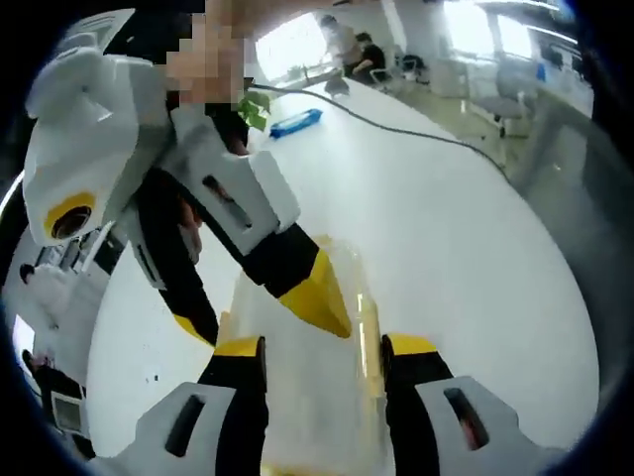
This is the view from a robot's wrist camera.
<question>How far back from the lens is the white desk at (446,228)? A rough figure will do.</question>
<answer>approx. 8 inches</answer>
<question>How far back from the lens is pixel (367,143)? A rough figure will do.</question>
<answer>approx. 16 inches</answer>
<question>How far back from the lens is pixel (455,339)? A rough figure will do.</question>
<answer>approx. 6 inches</answer>
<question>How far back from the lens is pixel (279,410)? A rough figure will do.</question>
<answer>approx. 6 inches</answer>
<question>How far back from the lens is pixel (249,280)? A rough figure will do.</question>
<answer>approx. 10 inches</answer>
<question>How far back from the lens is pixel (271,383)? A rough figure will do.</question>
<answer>approx. 6 inches</answer>
